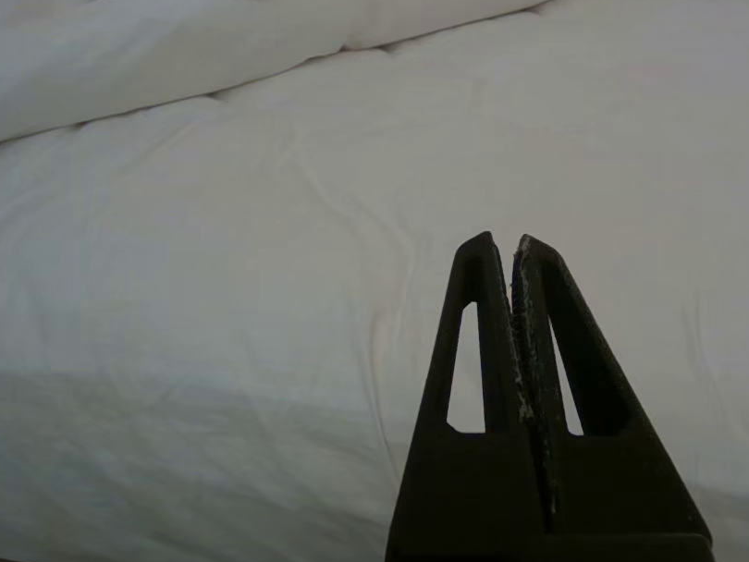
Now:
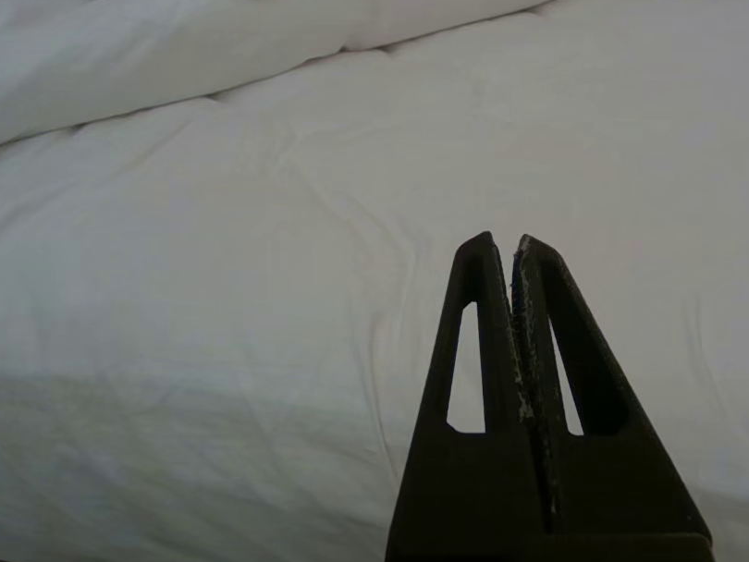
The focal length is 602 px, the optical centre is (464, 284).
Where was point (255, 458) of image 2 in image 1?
[256, 456]
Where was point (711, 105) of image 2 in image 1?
[711, 104]
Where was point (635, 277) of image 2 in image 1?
[635, 275]
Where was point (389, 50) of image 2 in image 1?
[389, 49]
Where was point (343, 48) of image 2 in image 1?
[343, 47]
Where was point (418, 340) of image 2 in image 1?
[419, 338]
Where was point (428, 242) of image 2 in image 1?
[429, 240]
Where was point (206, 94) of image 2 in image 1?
[207, 93]
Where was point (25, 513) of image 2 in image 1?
[26, 511]
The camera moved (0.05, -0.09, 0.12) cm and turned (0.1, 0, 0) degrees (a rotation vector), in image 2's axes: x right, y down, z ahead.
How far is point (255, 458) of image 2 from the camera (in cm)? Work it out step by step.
Match in image 1: (256, 456)
Lens distortion: small
Corrected for the turn = (256, 456) rotated by (-0.1, 0, 0) degrees = (256, 457)
Disparity in x = 256 - 255 = 1 px, too small to triangulate
Depth ~ 35.9 cm
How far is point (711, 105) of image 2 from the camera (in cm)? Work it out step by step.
Match in image 1: (711, 104)
Lens distortion: small
Corrected for the turn = (711, 104) rotated by (-0.1, 0, 0) degrees = (711, 105)
Disparity in x = 711 - 711 = 0 px, too small to triangulate
Depth ~ 54.3 cm
